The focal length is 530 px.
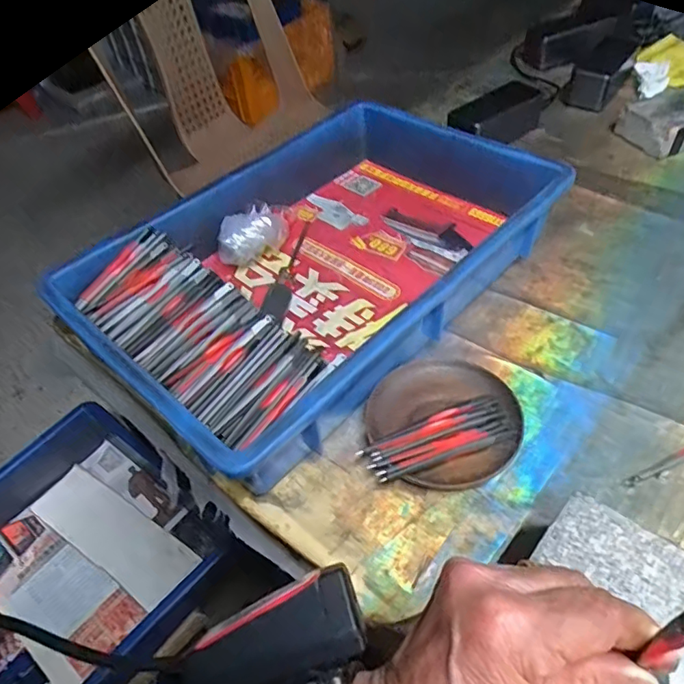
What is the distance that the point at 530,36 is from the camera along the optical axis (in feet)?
2.611

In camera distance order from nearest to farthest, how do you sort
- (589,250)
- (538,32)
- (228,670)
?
(228,670) → (589,250) → (538,32)

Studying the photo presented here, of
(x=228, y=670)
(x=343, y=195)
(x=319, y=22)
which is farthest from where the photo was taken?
(x=319, y=22)

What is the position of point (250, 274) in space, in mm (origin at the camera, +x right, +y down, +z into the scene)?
(-97, -71, 558)

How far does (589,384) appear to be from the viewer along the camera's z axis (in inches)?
16.85

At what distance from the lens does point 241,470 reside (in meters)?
0.319

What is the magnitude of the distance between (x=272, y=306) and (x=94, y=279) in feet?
0.523

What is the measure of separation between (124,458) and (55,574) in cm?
14.7

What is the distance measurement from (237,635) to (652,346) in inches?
16.18

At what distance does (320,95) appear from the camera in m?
2.003

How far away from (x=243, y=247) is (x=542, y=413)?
1.062ft

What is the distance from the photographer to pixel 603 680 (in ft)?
0.643

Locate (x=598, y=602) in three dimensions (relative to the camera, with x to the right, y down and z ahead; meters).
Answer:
(0.092, 0.094, 0.190)

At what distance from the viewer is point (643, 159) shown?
64.0 cm

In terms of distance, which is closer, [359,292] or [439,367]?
[439,367]

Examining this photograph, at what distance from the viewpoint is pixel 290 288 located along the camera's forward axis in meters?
0.517

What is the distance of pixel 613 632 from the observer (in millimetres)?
185

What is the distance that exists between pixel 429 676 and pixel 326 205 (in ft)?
1.690

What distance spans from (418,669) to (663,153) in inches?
25.97

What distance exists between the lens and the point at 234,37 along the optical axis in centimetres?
201.5

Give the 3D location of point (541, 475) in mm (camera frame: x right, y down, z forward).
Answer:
(142, 94, 374)

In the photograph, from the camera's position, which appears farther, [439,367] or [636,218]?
[636,218]
